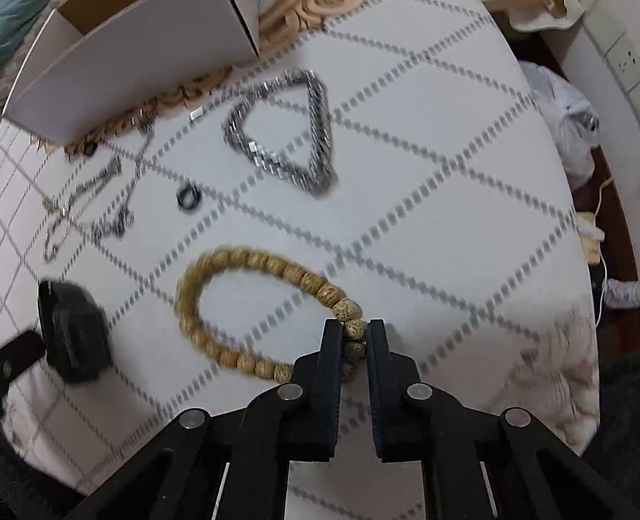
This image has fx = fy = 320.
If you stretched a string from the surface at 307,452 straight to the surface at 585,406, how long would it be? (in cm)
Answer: It's about 15.0 cm.
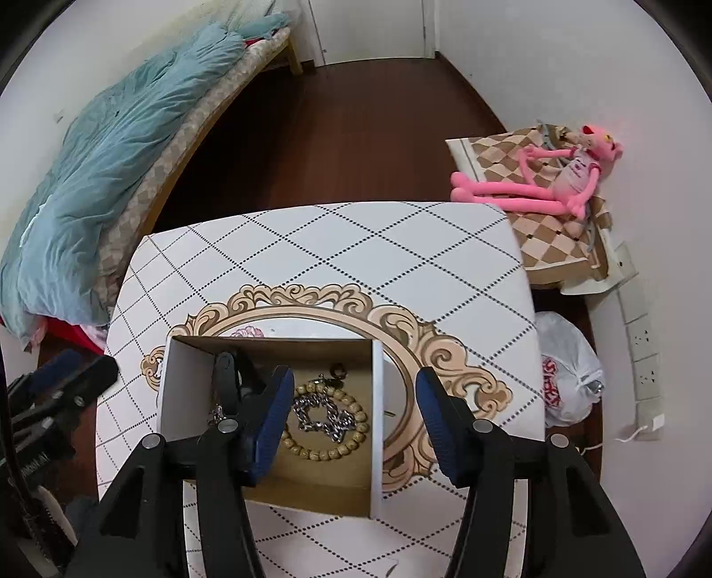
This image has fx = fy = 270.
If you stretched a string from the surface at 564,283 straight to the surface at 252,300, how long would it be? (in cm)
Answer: It's about 61.5 cm.
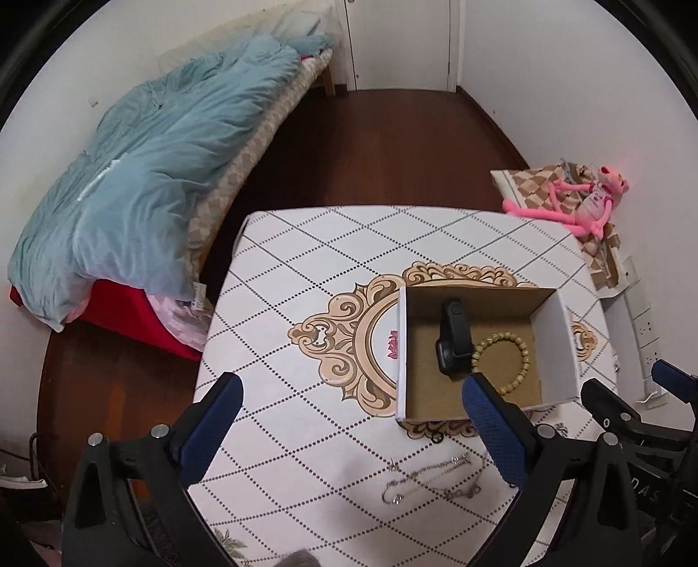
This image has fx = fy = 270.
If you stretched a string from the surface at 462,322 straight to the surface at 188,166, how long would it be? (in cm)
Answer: It's about 50.5 cm.
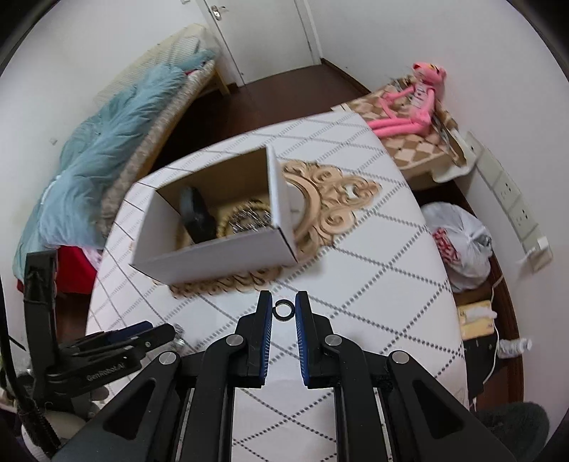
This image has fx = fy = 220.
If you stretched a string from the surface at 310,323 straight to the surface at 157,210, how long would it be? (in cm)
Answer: It's about 26.9 cm.
